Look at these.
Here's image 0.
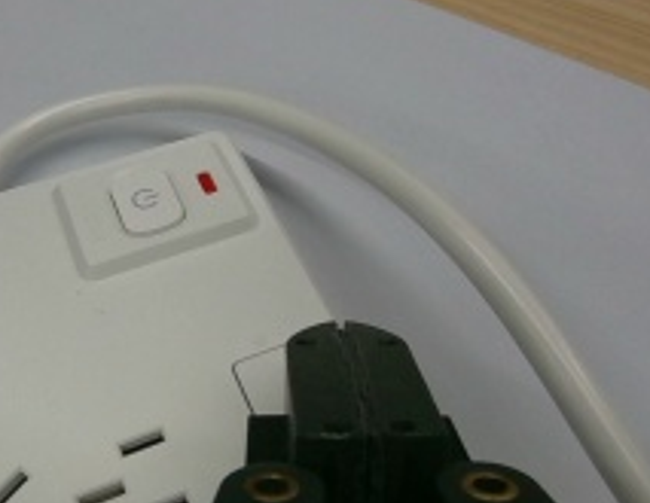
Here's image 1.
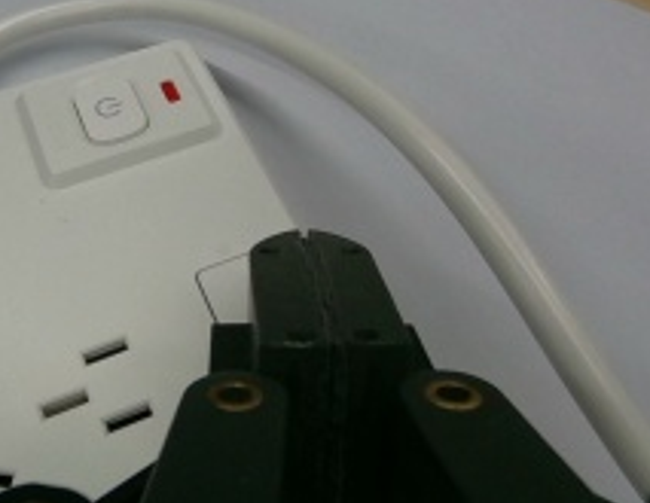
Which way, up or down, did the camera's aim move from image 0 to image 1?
Down

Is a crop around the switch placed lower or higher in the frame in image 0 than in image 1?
Lower

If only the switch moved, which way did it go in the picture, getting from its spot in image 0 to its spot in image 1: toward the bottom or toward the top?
Toward the top

